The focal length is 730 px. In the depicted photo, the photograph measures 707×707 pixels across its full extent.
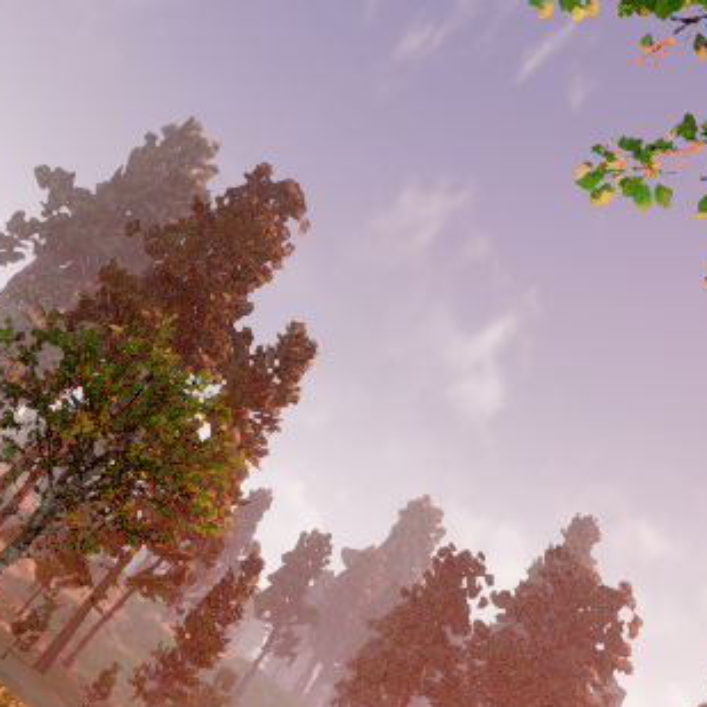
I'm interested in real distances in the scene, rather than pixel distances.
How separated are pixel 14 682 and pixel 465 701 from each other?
39879 millimetres

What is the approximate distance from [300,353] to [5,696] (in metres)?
38.3

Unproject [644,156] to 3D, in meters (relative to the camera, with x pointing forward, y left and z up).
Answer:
(7.31, -2.91, 2.01)

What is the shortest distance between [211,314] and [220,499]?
1447 centimetres

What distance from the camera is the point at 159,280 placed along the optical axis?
55244 mm

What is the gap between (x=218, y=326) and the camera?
55.8m

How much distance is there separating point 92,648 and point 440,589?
3696 centimetres

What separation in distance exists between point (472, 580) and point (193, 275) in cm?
3987

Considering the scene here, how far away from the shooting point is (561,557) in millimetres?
74785

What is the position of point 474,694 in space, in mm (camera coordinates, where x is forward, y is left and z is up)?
(70611, -10999, -30891)

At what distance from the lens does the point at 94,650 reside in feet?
257

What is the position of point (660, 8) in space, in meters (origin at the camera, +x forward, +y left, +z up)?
(7.07, -3.03, 3.45)

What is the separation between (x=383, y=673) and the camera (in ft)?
222

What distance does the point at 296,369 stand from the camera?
2538 inches

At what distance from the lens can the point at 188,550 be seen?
58.7m

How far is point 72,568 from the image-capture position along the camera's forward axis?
178 feet

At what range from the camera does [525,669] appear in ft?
210
